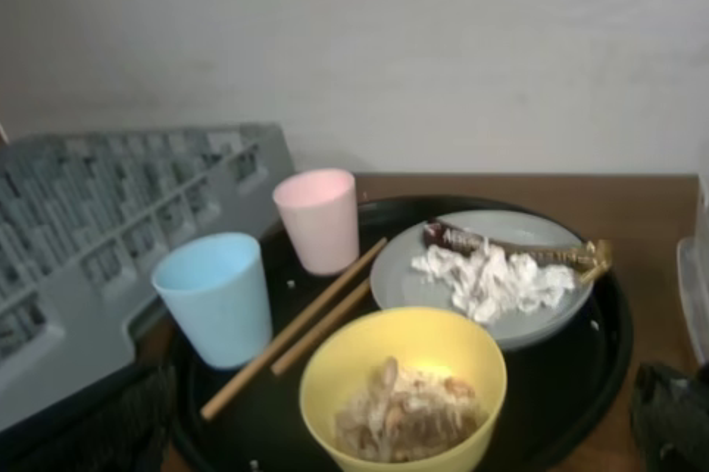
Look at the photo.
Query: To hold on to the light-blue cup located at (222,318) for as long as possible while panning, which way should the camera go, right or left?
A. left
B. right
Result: A. left
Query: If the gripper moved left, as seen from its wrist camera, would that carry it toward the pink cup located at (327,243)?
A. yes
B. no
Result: A. yes
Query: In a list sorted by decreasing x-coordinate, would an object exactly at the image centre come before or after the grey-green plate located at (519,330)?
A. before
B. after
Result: B. after
